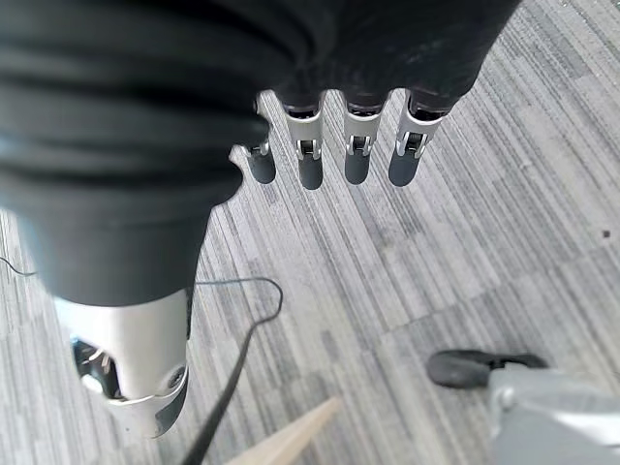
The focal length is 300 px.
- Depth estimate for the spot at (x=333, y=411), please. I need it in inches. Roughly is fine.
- 24 inches.
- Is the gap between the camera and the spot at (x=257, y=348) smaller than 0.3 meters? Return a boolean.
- False
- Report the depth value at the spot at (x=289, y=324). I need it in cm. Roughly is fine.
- 67 centimeters.
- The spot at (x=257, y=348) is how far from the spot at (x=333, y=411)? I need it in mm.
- 208 millimeters.
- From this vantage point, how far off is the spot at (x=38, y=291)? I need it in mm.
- 983 millimeters.
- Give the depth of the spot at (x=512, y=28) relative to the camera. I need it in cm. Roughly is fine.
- 59 centimeters.
